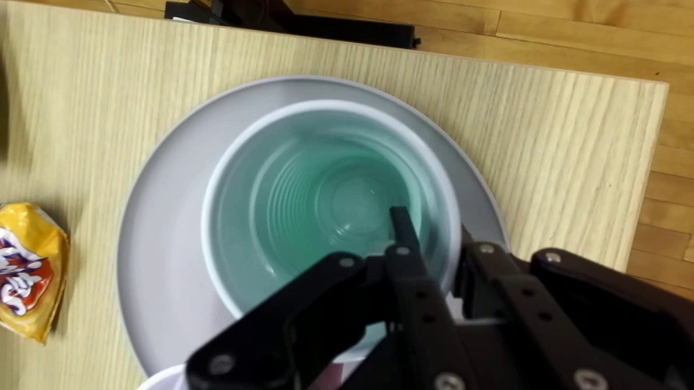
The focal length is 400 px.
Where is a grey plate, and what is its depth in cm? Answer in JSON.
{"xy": [174, 312], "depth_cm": 28.6}
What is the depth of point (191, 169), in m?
0.279
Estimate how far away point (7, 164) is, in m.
0.306
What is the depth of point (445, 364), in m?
0.073
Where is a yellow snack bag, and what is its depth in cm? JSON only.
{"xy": [34, 247], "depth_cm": 28.7}
